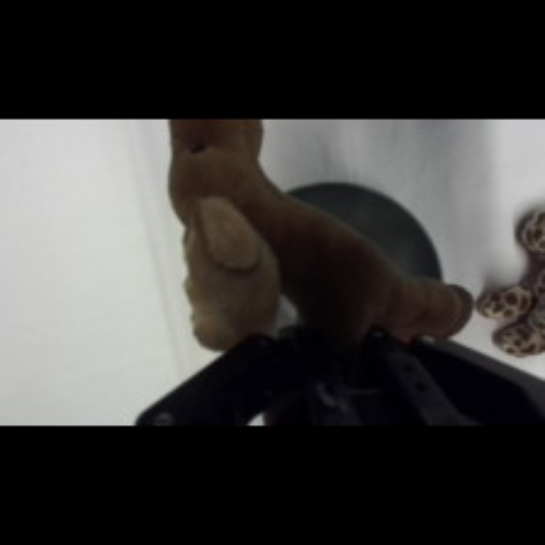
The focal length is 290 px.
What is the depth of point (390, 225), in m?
0.219
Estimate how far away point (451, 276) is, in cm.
27.7
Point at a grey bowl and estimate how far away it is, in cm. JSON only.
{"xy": [395, 232], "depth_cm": 22.0}
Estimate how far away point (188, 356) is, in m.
0.316
